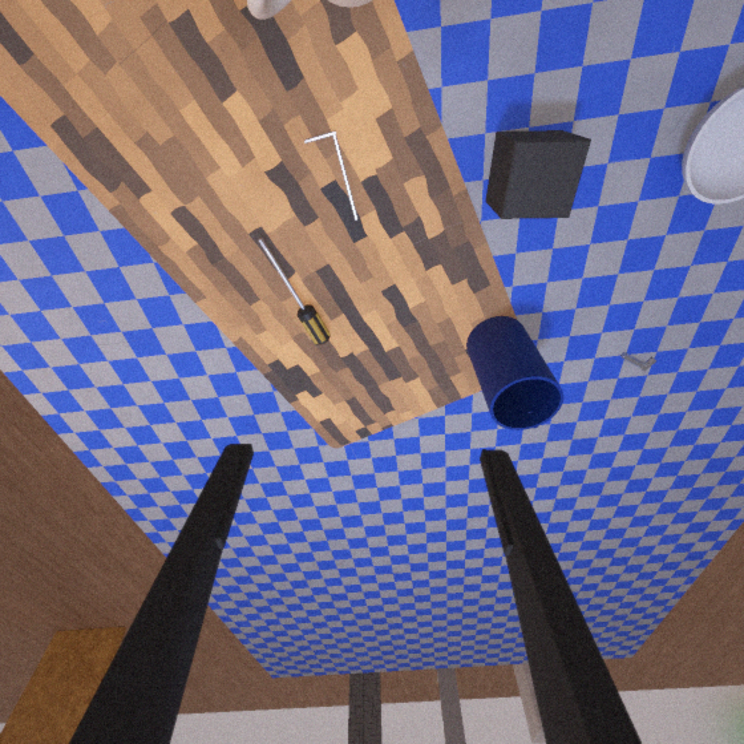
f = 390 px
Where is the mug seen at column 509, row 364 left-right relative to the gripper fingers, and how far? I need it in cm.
right 13.0 centimetres
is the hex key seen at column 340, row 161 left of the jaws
yep
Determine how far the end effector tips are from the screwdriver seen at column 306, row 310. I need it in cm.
29.7 centimetres
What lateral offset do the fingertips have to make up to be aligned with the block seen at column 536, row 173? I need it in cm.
right 12.4 centimetres
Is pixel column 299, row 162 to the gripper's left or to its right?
left
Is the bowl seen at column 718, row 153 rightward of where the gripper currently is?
yep
